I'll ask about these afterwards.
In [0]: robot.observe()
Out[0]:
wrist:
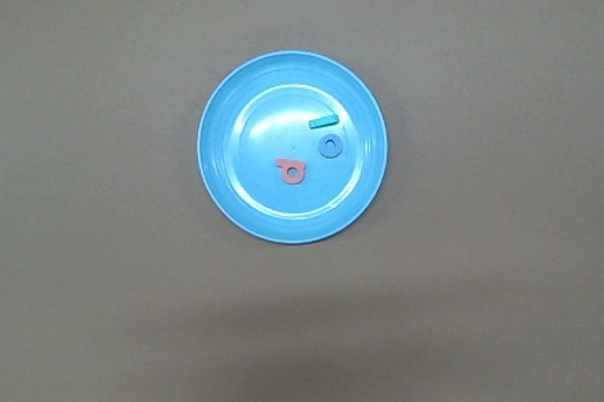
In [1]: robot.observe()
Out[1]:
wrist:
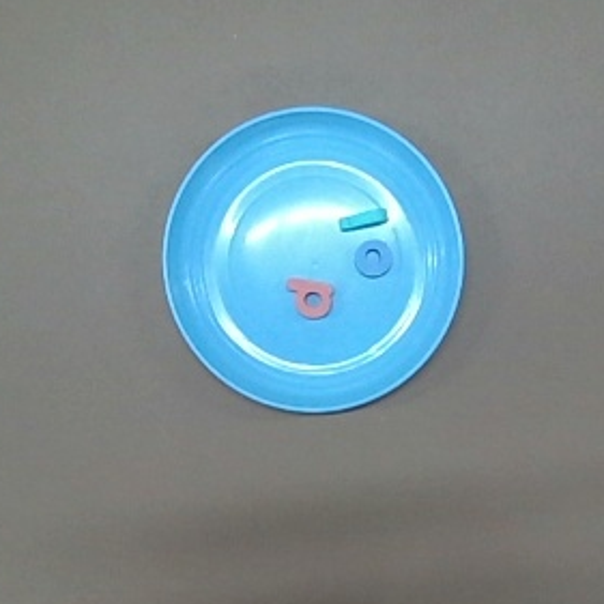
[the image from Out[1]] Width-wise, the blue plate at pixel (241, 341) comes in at 19.9 cm.
